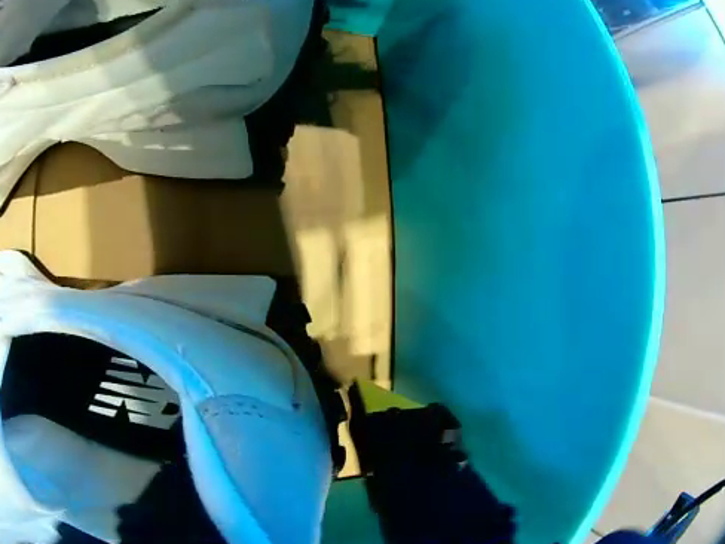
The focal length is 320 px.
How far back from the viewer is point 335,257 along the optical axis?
16.0cm

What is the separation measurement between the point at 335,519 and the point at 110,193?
0.211m

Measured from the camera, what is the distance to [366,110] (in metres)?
0.164

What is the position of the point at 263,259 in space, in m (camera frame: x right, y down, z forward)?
(-0.048, -0.006, 0.148)

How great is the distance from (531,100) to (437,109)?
5.4 centimetres

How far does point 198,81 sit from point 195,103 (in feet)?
0.044

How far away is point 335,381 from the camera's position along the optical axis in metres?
0.161

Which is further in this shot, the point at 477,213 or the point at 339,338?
the point at 339,338

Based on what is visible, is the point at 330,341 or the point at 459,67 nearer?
the point at 459,67

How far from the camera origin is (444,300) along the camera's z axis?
0.128 meters

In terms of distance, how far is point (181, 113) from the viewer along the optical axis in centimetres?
8.7

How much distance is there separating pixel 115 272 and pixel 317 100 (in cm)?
14.3

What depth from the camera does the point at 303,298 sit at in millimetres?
155

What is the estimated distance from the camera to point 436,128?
0.124 m

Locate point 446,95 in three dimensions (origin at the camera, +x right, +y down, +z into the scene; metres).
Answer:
(0.037, -0.071, 0.112)

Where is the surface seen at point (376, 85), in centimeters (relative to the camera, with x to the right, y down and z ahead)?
(1.2, -11.1, 16.6)

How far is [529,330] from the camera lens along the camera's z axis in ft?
0.274

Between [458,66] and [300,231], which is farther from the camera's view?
[300,231]

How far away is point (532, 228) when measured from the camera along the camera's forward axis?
3.22 inches

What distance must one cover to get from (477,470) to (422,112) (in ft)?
0.502

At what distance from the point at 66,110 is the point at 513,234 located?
0.148m
